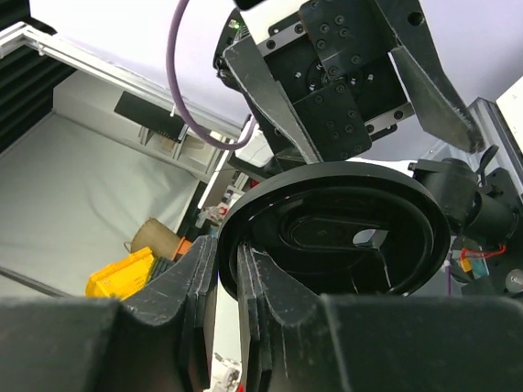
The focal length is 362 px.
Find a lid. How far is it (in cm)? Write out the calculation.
Pixel: (343, 234)
Edges: (219, 231), (447, 227)
Span in pixels = sqrt((447 - 219)**2 + (231 - 227)**2) = 228 px
True span ~ 8.1 cm
Distance = focal length * true span / span in pixels = 362 * 8.1 / 228 = 12.9 cm
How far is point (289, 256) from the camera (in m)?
0.15
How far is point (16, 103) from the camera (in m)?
3.77
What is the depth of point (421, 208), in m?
0.12
